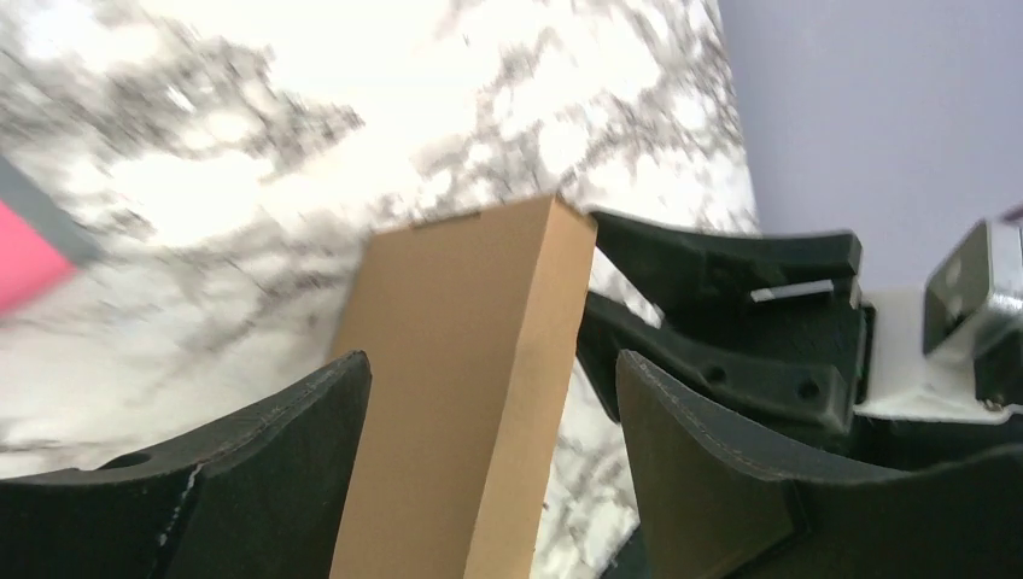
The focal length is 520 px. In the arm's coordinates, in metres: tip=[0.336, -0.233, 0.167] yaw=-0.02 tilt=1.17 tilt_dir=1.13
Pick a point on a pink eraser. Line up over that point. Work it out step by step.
Pink eraser: pixel (33, 264)
Going straight down, the gripper lands at: (290, 363)
Error right in the image ≈ -0.096 m
Error up in the image ≈ 0.032 m
Image right, in the arm's axes = (cos(yaw), sin(yaw)) = (cos(-0.02), sin(-0.02)) = (1.000, -0.020)
Image up, in the arm's axes = (-sin(yaw), cos(yaw)) = (0.020, 1.000)
Move = error right * image right + error up * image up = -0.096 * (1.000, -0.020) + 0.032 * (0.020, 1.000) = (-0.095, 0.034) m
New position = tip + move = (0.336, -0.233) + (-0.095, 0.034) = (0.241, -0.199) m
Distance to move = sqrt((-0.095)^2 + 0.034^2) = 0.101 m
Lined up to begin with (within 0.02 m)? 0.101 >= 0.02, so no
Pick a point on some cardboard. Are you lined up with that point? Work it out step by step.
Cardboard: pixel (463, 313)
Going straight down, the gripper lands at: (290, 363)
Error right in the image ≈ 0.029 m
Error up in the image ≈ 0.020 m
Image right, in the arm's axes = (cos(yaw), sin(yaw)) = (cos(-0.02), sin(-0.02)) = (1.000, -0.020)
Image up, in the arm's axes = (-sin(yaw), cos(yaw)) = (0.020, 1.000)
Move = error right * image right + error up * image up = 0.029 * (1.000, -0.020) + 0.020 * (0.020, 1.000) = (0.029, 0.019) m
New position = tip + move = (0.336, -0.233) + (0.029, 0.019) = (0.365, -0.214) m
Distance to move = sqrt(0.029^2 + 0.019^2) = 0.035 m
Lined up (within 0.02 m)? 0.035 >= 0.02, so no
